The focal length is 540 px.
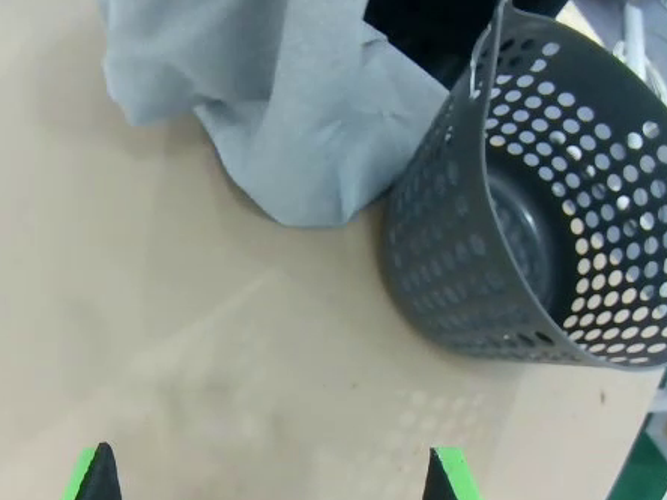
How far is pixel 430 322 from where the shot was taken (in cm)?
42.9

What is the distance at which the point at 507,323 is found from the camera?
1.065 feet

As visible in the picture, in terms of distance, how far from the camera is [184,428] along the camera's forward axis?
0.388 meters

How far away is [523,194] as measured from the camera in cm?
50.8

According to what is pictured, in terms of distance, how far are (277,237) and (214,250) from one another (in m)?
0.054

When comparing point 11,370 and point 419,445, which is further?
point 419,445

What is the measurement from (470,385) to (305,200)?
0.220m

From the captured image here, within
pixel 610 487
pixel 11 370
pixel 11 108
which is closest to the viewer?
pixel 11 370

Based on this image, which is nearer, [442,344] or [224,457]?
[224,457]

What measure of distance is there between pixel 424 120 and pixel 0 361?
43.8 cm

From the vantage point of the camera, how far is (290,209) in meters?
0.433

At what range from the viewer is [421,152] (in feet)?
1.276

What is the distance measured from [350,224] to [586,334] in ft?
0.764

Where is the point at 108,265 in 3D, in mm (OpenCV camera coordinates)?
(-177, 10, 406)

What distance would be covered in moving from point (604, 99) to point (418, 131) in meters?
0.190

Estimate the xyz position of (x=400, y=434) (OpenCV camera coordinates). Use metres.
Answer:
(0.058, 0.154, 0.438)

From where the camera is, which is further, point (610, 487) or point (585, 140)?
point (610, 487)

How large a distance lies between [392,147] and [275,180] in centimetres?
14.0

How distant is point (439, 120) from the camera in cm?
36.0

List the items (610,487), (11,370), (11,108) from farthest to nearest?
(610,487) → (11,108) → (11,370)

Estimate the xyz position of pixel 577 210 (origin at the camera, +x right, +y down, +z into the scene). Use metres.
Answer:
(0.224, -0.040, 0.467)

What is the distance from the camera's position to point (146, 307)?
40.6 cm

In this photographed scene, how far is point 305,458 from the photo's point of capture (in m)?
0.409
